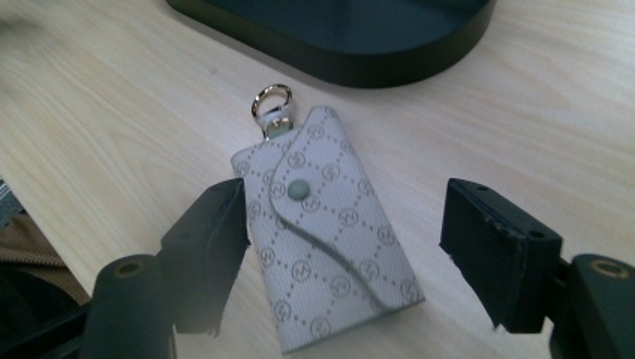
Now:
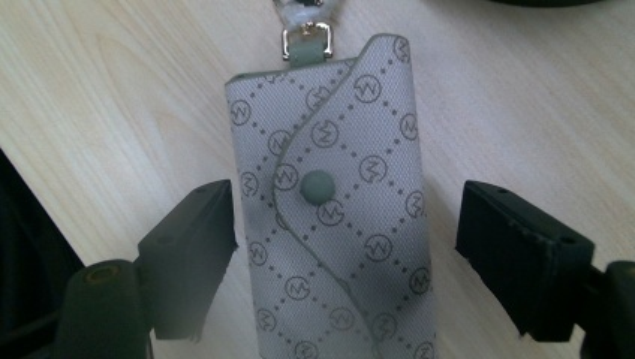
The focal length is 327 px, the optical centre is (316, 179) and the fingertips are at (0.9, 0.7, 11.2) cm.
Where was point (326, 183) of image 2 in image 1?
[303, 186]
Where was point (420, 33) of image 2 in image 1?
[344, 113]
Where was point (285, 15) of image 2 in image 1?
[262, 120]
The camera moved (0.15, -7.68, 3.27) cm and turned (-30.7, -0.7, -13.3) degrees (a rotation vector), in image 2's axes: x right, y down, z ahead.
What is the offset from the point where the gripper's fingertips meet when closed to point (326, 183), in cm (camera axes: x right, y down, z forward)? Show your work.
Match in image 1: (303, 186)
Lens distortion: small
Corrected for the turn = (303, 186) rotated by (30.7, 0.7, 13.3) degrees = (327, -7)
Shift in y = -7 - 183 = -190 px
Pixels from centre = -7 - 179 = -186 px
Depth = (focal length × move down - pixels from centre × move ahead) / shift = (327 × (-7.68) - (-186) × 3.27) / (-190) = (-2511.36 - (-608.22)) / (-190) = -1903.14 / (-190) = 10.0 cm
Right of the camera = (x - centre x) × depth / focal length = (326 - 316) × 10.0 / 327 = 0.3 cm
Down from the camera = (y - centre y) × depth / focal length = (183 - 179) × 10.0 / 327 = 0.1 cm
From the fingertips = (right, down, depth) - fingertips = (0.3, 0.1, 10.0) - (0.9, 0.7, 11.2) = (-0.6, -0.6, -1.2) cm
Would the fingertips close on that exact spot? yes
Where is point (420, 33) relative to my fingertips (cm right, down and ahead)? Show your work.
Match in image 1: (344, 113)
Lens distortion: small
Corrected for the turn = (344, 113) rotated by (30.7, 0.7, 13.3) degrees = (401, -102)
Shift in y = -102 - 33 = -135 px
Pixels from centre = -102 - 179 = -281 px
Depth = (focal length × move down - pixels from centre × move ahead) / shift = (327 × (-7.68) - (-281) × 3.27) / (-135) = (-2511.36 - (-918.87)) / (-135) = -1592.49 / (-135) = 11.8 cm
Right of the camera = (x - centre x) × depth / focal length = (420 - 316) × 11.8 / 327 = 3.8 cm
Down from the camera = (y - centre y) × depth / focal length = (33 - 179) × 11.8 / 327 = -5.3 cm
From the fingertips = (right, down, depth) - fingertips = (3.8, -5.3, 11.8) - (0.9, 0.7, 11.2) = (2.9, -6.0, 0.6) cm
Would the fingertips close on that exact spot? no
